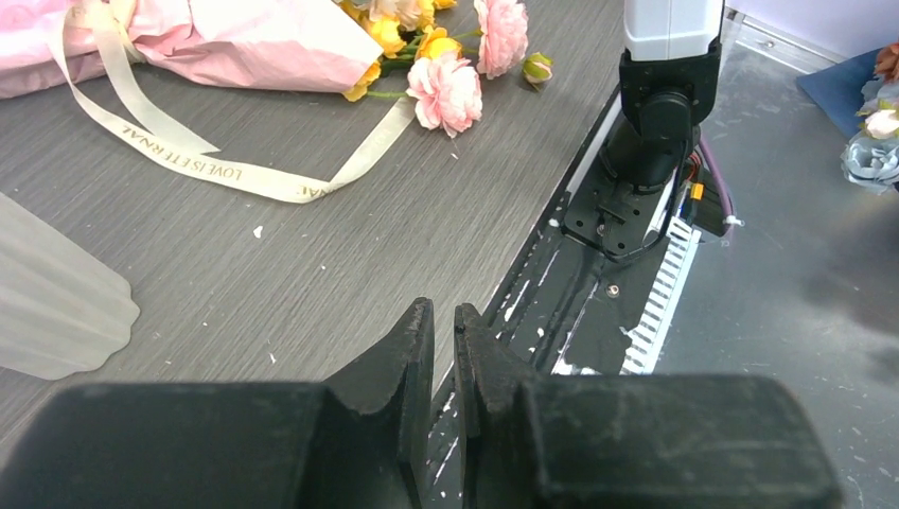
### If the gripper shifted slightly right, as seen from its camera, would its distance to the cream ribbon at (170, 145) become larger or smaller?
Larger

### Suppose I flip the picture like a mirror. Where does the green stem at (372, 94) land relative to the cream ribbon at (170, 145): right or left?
Left

